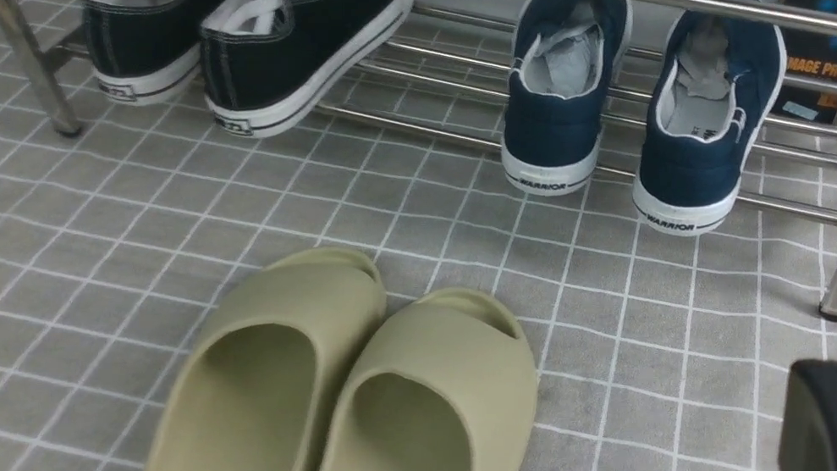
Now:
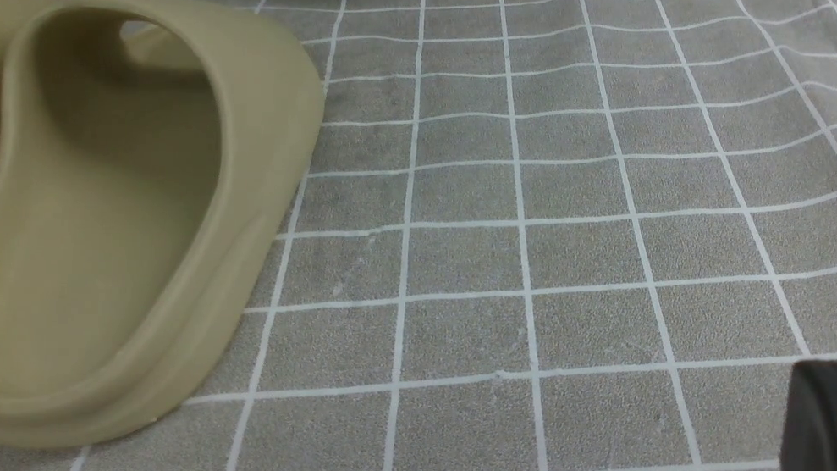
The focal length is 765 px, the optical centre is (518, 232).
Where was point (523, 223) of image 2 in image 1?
out of view
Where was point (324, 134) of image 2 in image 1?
[532, 436]
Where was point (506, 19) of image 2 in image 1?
[690, 328]
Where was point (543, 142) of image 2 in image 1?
out of view
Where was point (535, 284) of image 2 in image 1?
out of view
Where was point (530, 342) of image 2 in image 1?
out of view
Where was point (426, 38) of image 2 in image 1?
[623, 336]
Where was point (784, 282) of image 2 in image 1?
out of view
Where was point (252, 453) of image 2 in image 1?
out of view
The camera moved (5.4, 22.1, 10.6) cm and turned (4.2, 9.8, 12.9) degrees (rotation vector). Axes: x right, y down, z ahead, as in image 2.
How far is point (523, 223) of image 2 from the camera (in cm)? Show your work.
Match in image 1: out of view, so can't triangulate
Estimated depth ≈ 33.3 cm
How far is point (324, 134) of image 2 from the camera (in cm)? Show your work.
Match in image 1: (532, 436)
Lens distortion: small
Without the rotation = (532, 436) rotated by (-4.2, -9.8, -12.9) degrees = (453, 505)
Disparity in y = 505 − 134 = 371 px
Pixels from centre = 505 − 232 = 273 px
Depth = (focal length × move down − pixels from centre × move ahead) ÷ disparity = (765 × 22.1 − 273 × 10.6) ÷ 371 = (16906.5 − 2893.8) ÷ 371 = 14012.7 ÷ 371 = 37.8 cm
